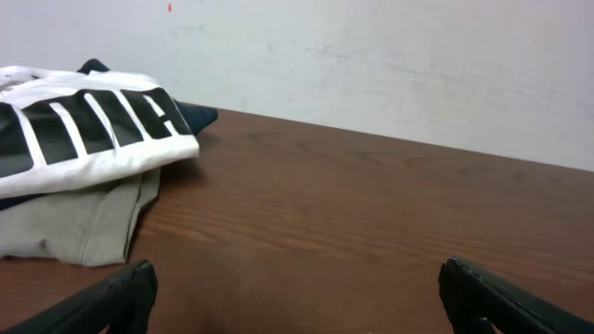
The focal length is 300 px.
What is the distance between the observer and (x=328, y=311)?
0.269 m

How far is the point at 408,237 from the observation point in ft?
1.229

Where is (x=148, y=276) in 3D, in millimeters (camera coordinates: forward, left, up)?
(91, 46, -33)

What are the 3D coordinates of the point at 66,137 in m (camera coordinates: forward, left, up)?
(0.257, 0.201, 0.026)

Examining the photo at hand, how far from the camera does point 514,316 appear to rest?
0.065m

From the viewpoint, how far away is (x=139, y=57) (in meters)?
0.553

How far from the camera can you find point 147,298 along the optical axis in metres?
0.090

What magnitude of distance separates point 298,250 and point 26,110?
0.281m

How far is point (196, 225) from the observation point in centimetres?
32.6

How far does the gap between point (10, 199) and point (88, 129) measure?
0.274 feet

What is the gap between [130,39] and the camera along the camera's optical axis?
0.538m

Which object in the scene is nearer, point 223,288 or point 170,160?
point 223,288

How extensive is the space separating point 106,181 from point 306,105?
0.390m

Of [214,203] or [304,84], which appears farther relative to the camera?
[304,84]

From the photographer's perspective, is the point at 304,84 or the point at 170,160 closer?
the point at 170,160

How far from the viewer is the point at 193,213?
34.0 cm

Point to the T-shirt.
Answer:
(84, 131)
